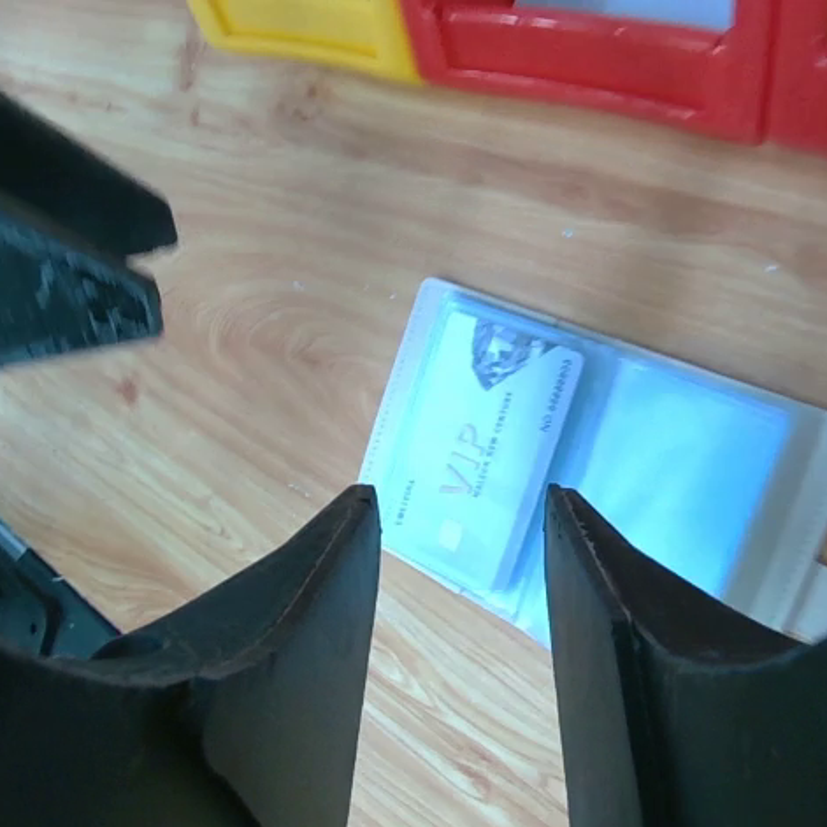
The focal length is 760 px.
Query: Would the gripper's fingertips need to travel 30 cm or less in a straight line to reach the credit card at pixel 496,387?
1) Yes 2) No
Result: 1)
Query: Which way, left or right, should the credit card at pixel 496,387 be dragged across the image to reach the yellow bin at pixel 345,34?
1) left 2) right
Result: 1)
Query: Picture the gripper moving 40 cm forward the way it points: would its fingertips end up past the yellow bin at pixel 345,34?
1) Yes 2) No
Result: 1)
